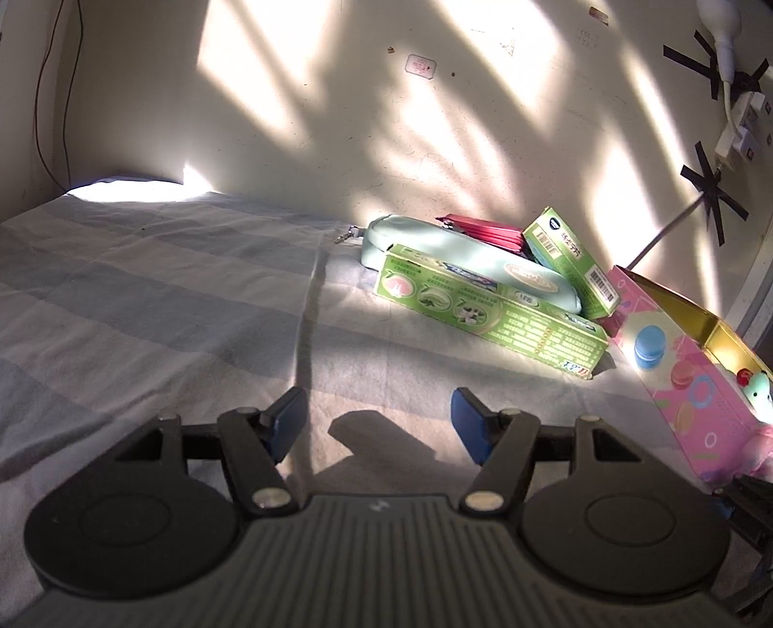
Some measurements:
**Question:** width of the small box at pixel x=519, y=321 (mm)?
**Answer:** 46

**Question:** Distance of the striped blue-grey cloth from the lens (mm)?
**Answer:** 224

